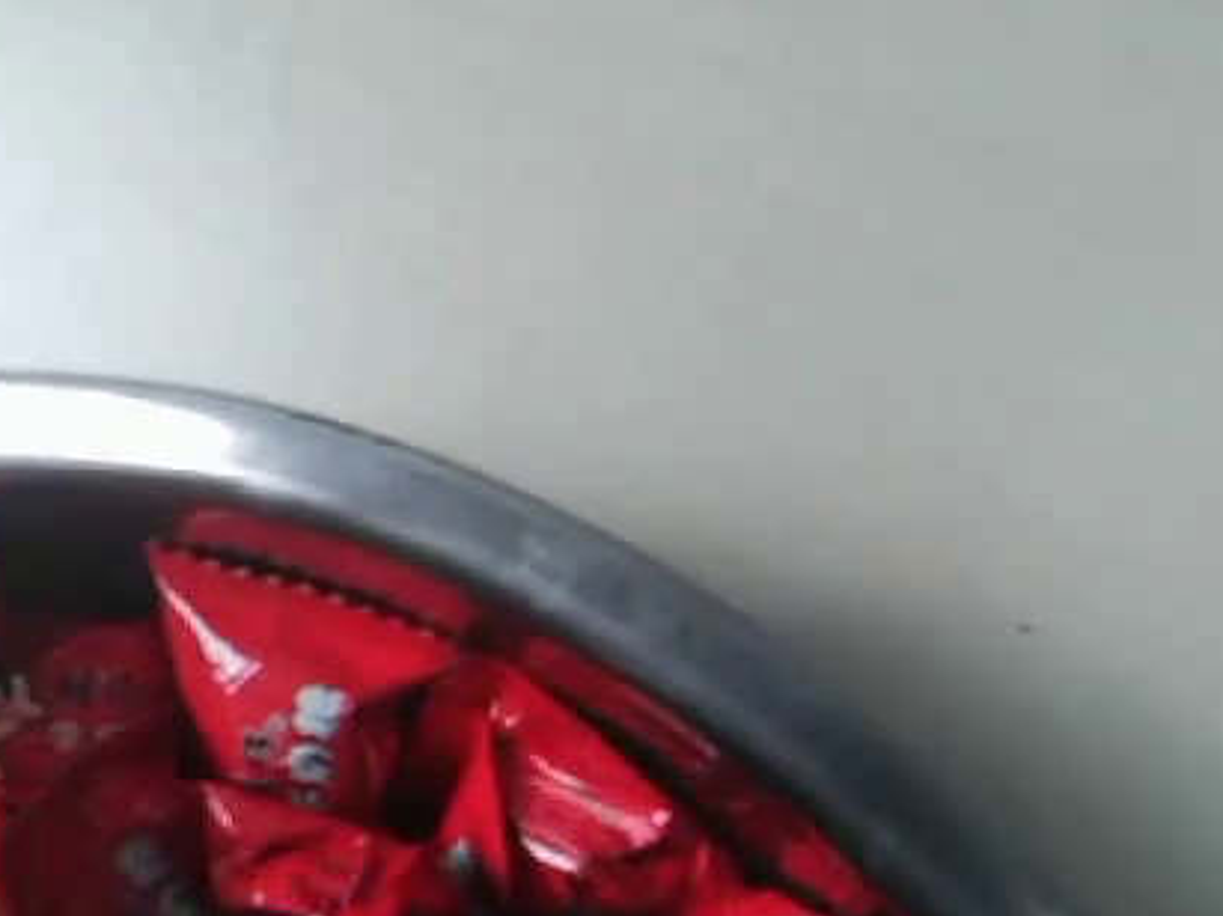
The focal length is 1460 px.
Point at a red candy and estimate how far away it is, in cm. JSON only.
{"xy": [293, 676], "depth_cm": 13.1}
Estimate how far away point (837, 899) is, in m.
0.110
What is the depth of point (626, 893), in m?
0.118
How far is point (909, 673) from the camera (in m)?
0.133
